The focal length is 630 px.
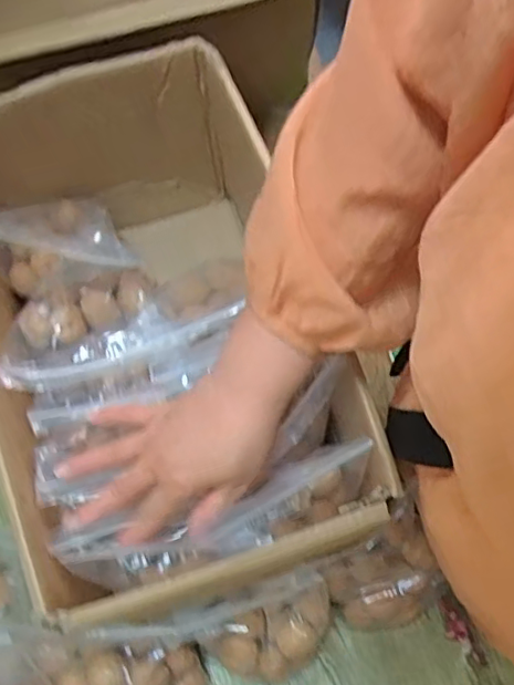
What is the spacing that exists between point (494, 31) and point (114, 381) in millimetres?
364

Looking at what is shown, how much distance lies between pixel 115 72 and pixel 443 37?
32.6cm

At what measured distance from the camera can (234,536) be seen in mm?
437

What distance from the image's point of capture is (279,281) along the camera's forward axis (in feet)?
1.246

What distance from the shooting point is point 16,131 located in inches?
22.86

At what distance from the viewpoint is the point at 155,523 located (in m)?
0.431

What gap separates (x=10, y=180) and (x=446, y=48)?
42.8 centimetres

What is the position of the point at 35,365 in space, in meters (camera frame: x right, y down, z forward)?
(-0.167, 0.023, 0.504)

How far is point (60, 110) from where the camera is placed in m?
0.579

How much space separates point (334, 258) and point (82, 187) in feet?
1.164

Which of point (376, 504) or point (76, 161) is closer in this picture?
point (376, 504)

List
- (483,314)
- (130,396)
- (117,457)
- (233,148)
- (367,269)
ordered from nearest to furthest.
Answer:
(483,314), (367,269), (117,457), (130,396), (233,148)

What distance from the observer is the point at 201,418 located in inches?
16.39

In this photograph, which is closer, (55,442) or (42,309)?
(55,442)

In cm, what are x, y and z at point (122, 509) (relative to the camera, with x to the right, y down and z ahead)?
(-9.5, 11.9, 43.9)

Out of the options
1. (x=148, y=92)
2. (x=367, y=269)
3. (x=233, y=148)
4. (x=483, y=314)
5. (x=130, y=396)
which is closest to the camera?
(x=483, y=314)

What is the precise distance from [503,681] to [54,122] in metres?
0.614

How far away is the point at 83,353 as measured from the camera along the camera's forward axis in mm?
521

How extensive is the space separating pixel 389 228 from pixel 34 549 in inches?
12.21

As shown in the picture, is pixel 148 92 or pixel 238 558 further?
pixel 148 92

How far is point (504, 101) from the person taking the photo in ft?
0.877

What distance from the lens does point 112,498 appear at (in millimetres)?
435

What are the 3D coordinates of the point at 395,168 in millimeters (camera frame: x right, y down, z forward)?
(74, -87, 358)
